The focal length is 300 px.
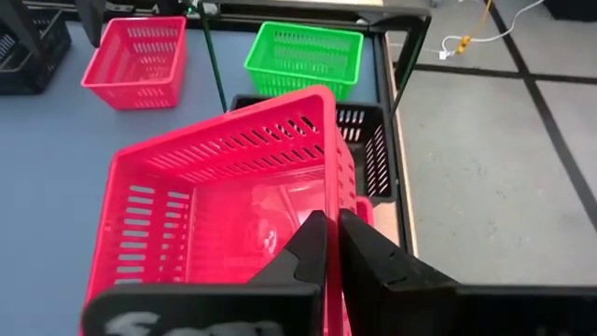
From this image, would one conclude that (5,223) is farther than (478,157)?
No

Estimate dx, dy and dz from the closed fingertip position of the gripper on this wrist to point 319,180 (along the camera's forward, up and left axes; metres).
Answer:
(0.063, 0.012, -0.001)

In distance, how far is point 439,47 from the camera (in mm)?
2001

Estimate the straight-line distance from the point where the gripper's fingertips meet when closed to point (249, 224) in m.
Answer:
0.08

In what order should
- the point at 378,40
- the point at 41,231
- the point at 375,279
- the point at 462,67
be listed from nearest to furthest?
the point at 375,279 → the point at 41,231 → the point at 378,40 → the point at 462,67

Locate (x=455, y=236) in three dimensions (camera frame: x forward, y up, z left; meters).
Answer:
(1.232, -0.274, -0.645)

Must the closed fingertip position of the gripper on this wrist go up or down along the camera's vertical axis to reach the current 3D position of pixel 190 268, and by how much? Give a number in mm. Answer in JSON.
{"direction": "down", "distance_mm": 44}

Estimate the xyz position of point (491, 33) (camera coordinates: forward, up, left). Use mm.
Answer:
(2118, 968, -1364)

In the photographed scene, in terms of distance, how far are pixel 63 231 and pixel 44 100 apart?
235 millimetres

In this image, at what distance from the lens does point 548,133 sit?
1.61m

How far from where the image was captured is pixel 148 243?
18.1 cm

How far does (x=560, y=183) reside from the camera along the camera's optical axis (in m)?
1.42

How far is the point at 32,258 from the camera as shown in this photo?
31.3 cm

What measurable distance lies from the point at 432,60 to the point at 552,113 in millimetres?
735

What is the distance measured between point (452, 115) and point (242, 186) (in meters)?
1.72

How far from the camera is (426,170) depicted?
141.3cm

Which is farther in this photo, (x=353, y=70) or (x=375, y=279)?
(x=353, y=70)

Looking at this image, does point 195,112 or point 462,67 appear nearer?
point 195,112

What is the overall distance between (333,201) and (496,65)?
231.1cm

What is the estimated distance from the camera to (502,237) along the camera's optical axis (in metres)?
1.24

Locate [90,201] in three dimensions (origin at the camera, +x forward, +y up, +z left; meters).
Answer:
(0.351, -0.037, 0.245)

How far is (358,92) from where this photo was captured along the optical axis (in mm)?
459

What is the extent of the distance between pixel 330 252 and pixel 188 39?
549mm

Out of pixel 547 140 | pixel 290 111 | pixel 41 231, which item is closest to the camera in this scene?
pixel 290 111

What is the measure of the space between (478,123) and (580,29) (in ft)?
4.71

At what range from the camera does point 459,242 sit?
1.22 meters

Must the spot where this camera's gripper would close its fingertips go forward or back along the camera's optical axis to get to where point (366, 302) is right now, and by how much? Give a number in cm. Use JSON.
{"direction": "back", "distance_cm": 4.0}
